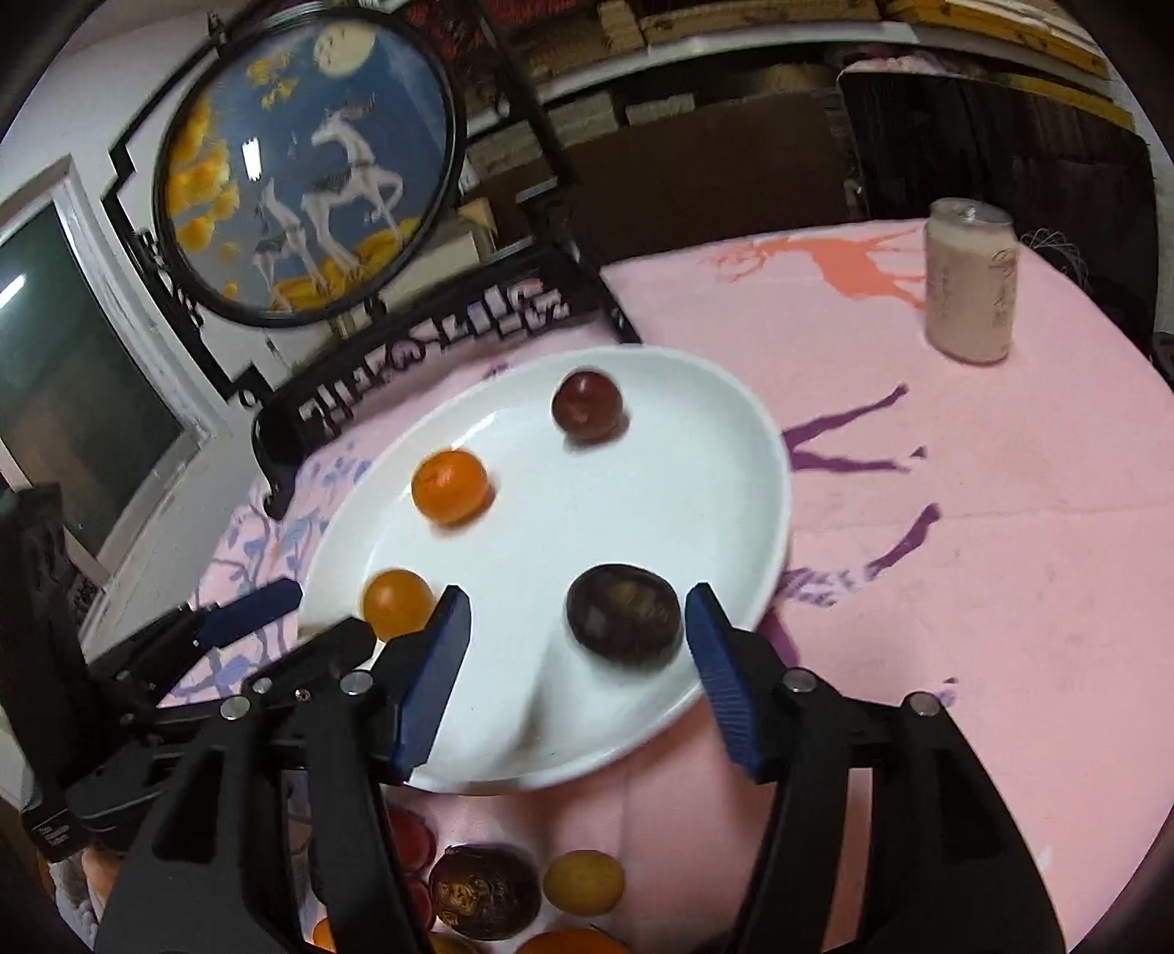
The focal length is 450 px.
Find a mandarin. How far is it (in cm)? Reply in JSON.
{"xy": [450, 486], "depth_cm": 23.5}
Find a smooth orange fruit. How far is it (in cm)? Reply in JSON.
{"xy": [397, 604], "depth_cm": 18.1}
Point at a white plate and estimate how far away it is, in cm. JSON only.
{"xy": [661, 507], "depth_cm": 20.8}
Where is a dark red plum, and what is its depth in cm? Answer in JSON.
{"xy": [588, 406], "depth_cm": 23.8}
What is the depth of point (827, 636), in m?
0.14
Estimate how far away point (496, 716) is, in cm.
16.0
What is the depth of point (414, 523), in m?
0.27
